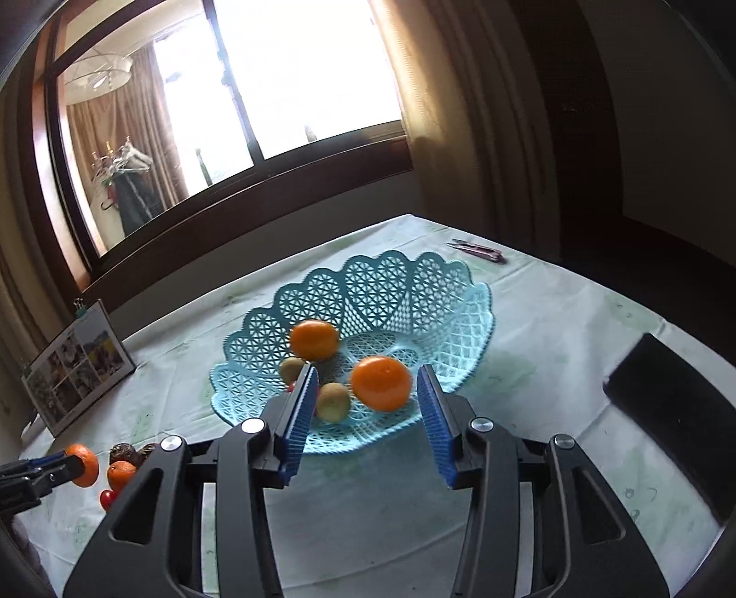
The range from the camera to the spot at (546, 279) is 10.0 inches.
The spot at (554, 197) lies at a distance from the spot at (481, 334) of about 52.9 inches.
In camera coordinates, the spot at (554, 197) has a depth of 42.0 inches.
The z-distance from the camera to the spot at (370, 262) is 11.3 inches.
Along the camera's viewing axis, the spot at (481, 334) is 6.4 inches out.
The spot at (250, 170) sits 29.8 inches from the camera.
